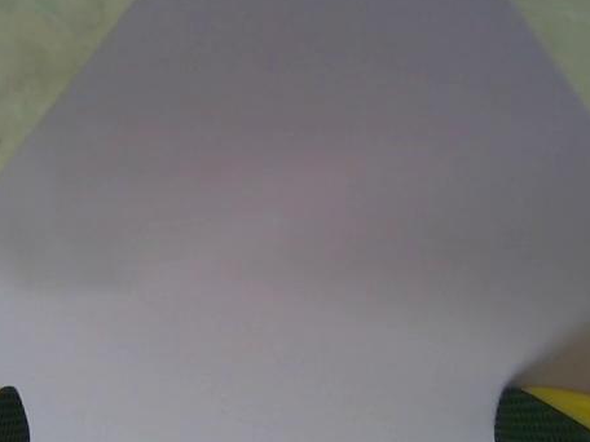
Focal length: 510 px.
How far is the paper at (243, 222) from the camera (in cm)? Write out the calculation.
Real span: about 9.4 cm
Edges: (70, 87), (491, 416)
Span in pixels = sqrt((491 - 70)^2 + (416 - 87)^2) = 534 px
Depth = focal length * real span / span in pixels = 510 * 9.4 / 534 = 9.0 cm
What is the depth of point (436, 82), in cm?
6.7
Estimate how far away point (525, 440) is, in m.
0.09
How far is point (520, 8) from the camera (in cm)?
6.0
